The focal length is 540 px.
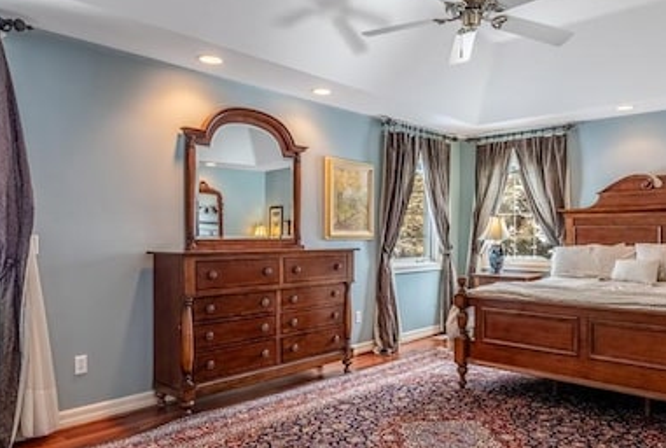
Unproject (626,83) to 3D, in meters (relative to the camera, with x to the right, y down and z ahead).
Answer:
(2.54, -1.22, 4.43)

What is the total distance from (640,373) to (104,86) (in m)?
3.88

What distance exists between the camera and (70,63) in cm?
358

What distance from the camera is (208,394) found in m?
3.81

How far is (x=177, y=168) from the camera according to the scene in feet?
13.3

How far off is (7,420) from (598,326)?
3.52 meters

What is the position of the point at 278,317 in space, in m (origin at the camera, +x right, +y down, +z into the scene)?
(-0.39, 0.71, 4.11)

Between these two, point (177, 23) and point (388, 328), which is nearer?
point (177, 23)

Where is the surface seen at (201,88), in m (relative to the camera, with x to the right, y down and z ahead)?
(-0.95, -1.00, 4.18)

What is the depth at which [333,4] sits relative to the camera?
3634mm

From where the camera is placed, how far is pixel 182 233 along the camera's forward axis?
161 inches

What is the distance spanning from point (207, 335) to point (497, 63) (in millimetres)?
3498

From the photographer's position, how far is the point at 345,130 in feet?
17.2

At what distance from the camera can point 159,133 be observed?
3.97 meters

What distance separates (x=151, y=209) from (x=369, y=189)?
2222mm

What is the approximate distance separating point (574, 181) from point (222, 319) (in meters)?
3.90

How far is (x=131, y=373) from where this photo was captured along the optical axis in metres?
3.84

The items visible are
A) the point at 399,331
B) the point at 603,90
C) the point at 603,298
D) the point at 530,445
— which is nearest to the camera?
the point at 530,445

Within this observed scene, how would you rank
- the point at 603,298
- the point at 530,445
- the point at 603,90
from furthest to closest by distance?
the point at 603,90 → the point at 603,298 → the point at 530,445

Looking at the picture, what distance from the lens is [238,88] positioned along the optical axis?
173 inches

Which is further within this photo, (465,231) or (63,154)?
(465,231)

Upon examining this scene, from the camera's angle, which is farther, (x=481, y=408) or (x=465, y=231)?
(x=465, y=231)

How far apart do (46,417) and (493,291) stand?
3.03 m
